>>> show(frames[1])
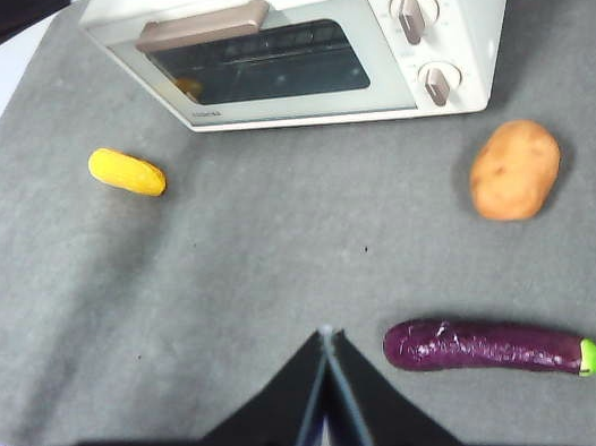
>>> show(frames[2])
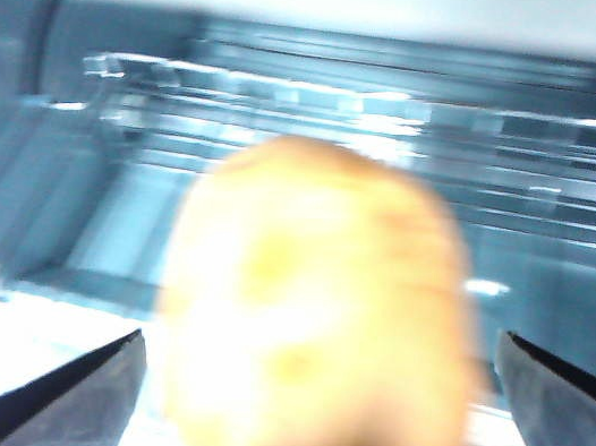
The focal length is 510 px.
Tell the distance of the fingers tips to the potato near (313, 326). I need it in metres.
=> 0.05 m
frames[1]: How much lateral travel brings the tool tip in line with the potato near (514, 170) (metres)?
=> right: 0.15 m
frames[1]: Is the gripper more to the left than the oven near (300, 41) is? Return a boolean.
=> false
